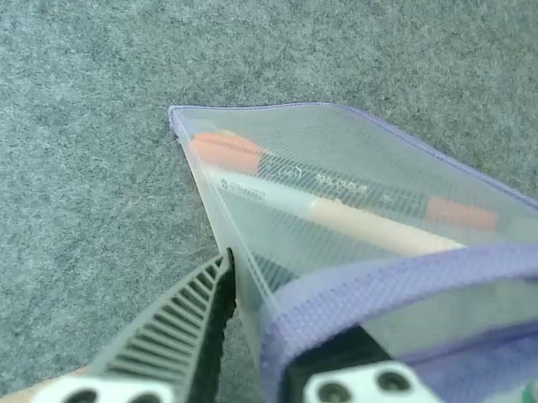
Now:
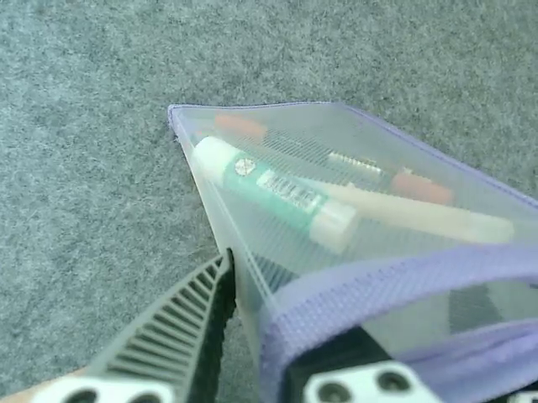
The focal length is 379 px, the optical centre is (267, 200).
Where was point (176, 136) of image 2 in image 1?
[176, 137]
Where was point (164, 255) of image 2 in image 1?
[165, 254]
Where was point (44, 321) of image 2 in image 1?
[45, 320]
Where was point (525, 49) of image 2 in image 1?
[526, 49]
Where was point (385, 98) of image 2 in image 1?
[386, 98]
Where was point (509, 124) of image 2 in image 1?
[510, 124]
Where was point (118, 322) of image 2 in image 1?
[119, 321]
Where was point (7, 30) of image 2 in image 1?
[10, 29]
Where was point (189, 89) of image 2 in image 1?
[191, 89]
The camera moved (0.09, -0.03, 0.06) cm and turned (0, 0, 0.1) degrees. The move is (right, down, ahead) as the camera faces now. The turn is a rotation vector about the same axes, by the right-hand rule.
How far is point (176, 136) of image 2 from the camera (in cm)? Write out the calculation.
Match in image 1: (176, 137)
Lens distortion: small
Without the rotation = (176, 137) rotated by (0, 0, -0.1) degrees = (176, 137)
Parallax in y = 137 - 136 = 1 px, too small to triangulate
Depth: about 25.8 cm
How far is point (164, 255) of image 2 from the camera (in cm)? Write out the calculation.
Match in image 1: (165, 254)
Lens distortion: small
Without the rotation = (165, 254) rotated by (0, 0, -0.1) degrees = (165, 254)
Parallax in x = 165 - 164 = 1 px, too small to triangulate
Depth: about 25.7 cm
